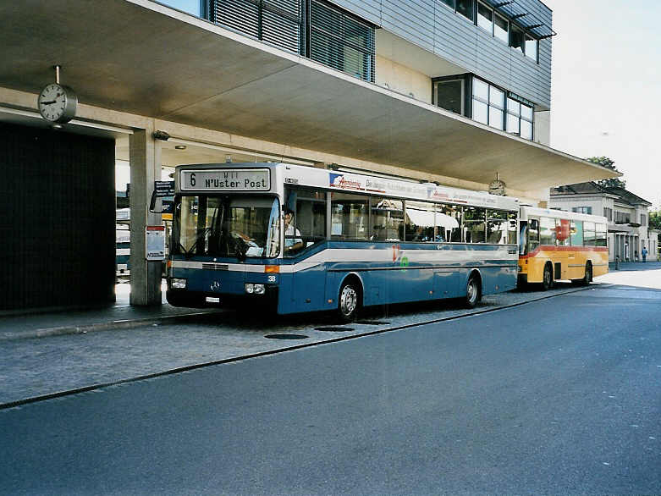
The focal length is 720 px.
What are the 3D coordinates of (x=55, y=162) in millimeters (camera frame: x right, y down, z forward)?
(-6442, -1993, 16911)

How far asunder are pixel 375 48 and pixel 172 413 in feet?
59.5

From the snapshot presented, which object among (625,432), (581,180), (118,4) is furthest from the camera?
(581,180)

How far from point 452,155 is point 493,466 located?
2332 centimetres

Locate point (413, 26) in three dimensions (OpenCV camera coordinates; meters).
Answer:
(2.76, -7.36, 23.74)

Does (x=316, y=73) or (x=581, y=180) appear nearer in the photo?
(x=316, y=73)

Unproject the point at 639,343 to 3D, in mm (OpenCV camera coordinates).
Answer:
(5248, 1618, 12044)

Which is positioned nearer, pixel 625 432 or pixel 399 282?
pixel 625 432

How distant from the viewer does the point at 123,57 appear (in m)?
14.0

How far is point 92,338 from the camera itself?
491 inches

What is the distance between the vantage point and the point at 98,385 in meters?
8.21

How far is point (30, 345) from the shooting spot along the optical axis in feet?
37.4

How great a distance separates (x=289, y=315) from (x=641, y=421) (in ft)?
36.5

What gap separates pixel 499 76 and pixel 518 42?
11.3ft

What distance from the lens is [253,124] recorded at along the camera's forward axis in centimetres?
1897

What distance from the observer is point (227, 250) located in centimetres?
1391

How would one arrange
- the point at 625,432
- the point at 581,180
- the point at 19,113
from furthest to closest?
the point at 581,180 > the point at 19,113 > the point at 625,432

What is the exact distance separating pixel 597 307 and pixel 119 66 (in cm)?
1356

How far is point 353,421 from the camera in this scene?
6.52 meters

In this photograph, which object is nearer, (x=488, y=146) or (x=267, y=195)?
(x=267, y=195)

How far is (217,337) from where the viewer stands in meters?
12.8

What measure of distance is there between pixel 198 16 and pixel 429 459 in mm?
10996

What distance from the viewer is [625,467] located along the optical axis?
203 inches
